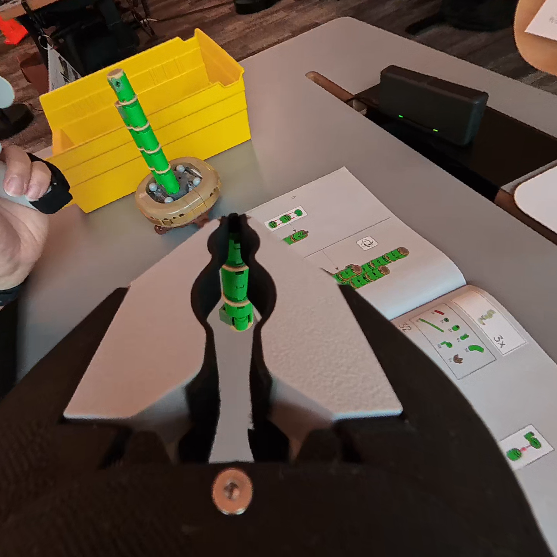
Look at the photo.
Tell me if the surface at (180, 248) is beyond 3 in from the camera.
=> Yes
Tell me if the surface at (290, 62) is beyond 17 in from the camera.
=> Yes
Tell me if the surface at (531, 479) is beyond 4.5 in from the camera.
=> Yes
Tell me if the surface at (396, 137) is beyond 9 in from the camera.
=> Yes
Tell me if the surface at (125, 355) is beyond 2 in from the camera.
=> Yes
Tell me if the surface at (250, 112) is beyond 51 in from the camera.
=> No
